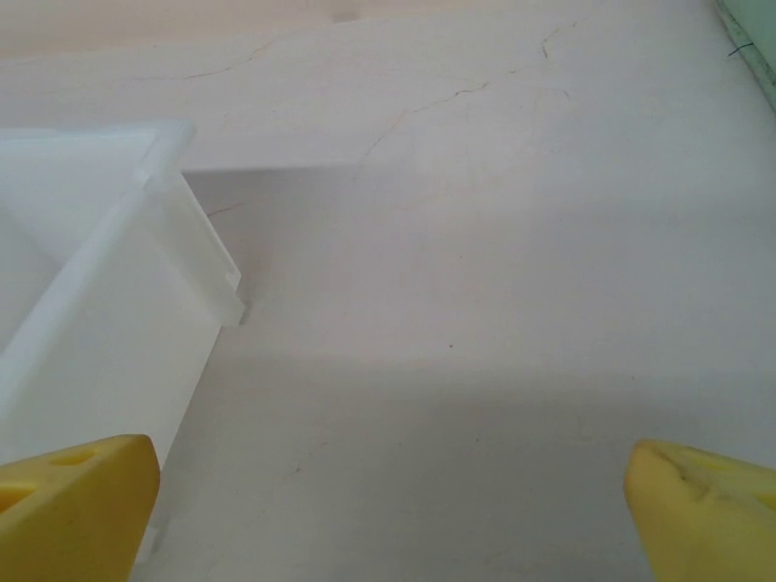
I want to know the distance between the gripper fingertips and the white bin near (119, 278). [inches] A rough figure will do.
4

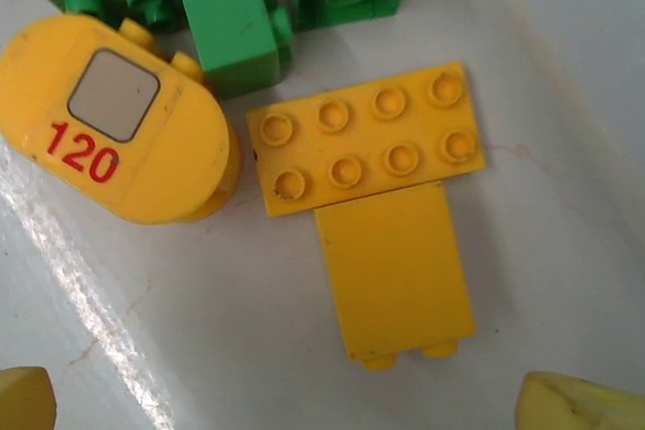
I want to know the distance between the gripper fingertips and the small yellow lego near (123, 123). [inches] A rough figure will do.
3

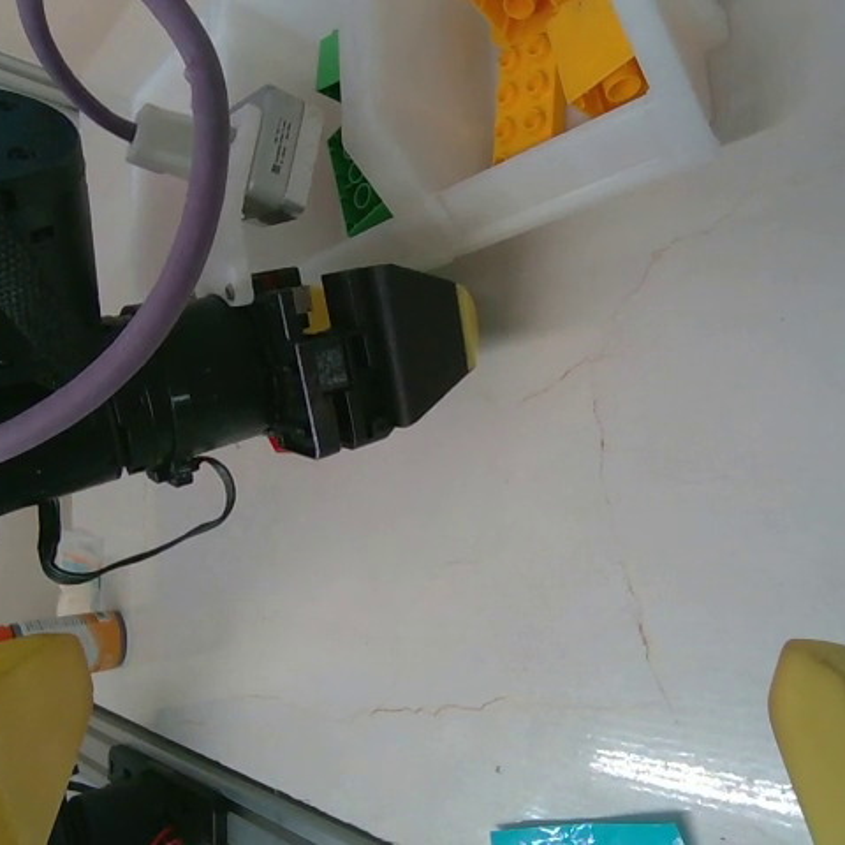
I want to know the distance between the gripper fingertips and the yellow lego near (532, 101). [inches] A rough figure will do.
11

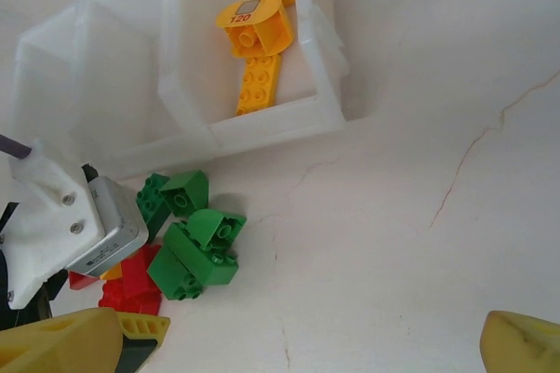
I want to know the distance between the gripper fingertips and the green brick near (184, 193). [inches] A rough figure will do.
10

